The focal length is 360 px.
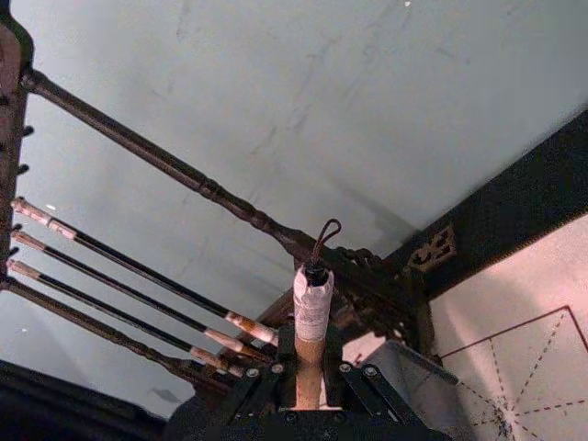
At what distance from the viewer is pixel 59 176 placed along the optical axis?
0.421 metres

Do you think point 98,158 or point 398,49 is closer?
point 398,49

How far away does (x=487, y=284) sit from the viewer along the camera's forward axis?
26.0 cm

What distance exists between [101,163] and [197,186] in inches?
8.66

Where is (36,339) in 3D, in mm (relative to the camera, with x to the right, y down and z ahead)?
(-534, 248, 749)

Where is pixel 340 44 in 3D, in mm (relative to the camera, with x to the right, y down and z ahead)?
(37, -134, 274)

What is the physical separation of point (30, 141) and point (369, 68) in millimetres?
367

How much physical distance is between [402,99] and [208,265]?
0.319 metres

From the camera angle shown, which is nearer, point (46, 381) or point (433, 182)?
point (433, 182)

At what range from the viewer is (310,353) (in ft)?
0.504

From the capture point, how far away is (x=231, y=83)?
1.014 ft

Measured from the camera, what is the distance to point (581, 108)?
27.4 centimetres

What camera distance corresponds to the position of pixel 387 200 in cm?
36.4

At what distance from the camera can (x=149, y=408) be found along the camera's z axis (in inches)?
36.09

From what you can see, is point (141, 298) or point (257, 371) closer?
point (257, 371)

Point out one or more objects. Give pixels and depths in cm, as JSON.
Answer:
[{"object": "handle", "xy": [310, 317], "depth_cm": 14.3}]

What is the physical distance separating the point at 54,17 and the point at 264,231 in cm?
25.3

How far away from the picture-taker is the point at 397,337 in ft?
0.854
